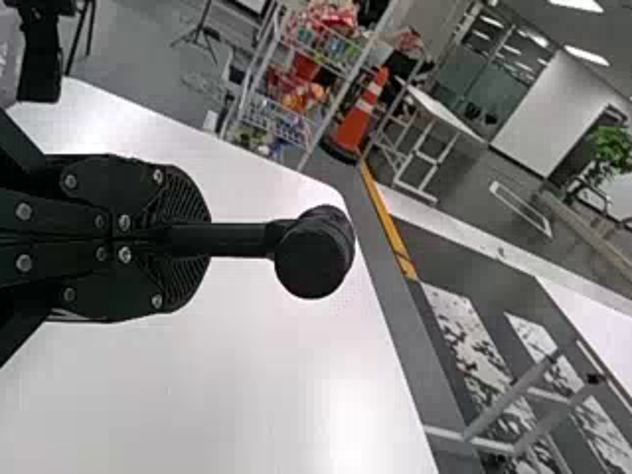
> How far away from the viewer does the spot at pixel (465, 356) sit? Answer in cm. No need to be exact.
212 cm
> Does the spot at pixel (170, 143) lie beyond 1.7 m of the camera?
No
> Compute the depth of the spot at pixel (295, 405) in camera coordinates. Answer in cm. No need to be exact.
46 cm
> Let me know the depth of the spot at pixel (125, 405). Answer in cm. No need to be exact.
37 cm
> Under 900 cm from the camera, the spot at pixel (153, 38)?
Yes
